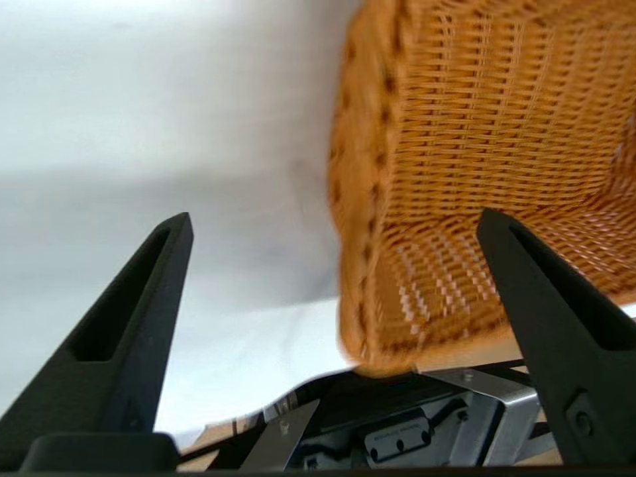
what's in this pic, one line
A gripper's view of a wicker basket on a white surface, with black and silver hardware at the bottom edge.
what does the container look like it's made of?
It looks like woven wicker or a similar rattan-style material.
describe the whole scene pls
A woven orange-brown basket sits on the right side of a white surface, running out of frame, and it looks empty in the part we can see. Two dark gripper fingers come in from the lower left and right, with the right one over the basket. Some black and silver hardware is visible past the edge of the surface at the bottom.
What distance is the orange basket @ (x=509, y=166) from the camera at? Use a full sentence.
The orange basket @ (x=509, y=166) lies at roughly 281 mm from the camera.
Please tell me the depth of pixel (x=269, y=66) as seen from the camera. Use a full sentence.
From where the picture was taken, pixel (x=269, y=66) is about 209 mm away.
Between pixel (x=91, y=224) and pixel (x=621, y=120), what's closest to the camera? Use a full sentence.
Looking at pixel (x=91, y=224) and pixel (x=621, y=120), the camera sits closer to pixel (x=91, y=224).
